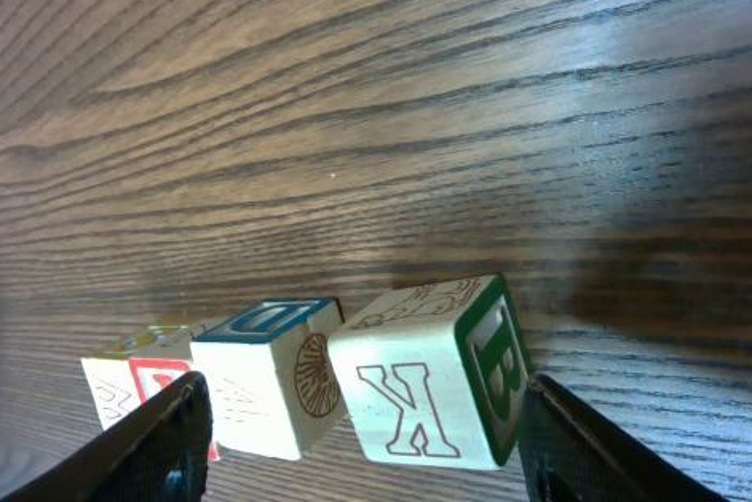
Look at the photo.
1. in this photo, which way does the red-line drawing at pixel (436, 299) have to slide to end up at the blue-faced cube at pixel (262, 352): right or left? Answer in JSON.
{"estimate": "left"}
2. left or right: which way does the animal block at pixel (428, 350) go to reach the blue-faced cube at pixel (262, 352)? Answer in JSON.
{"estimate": "left"}
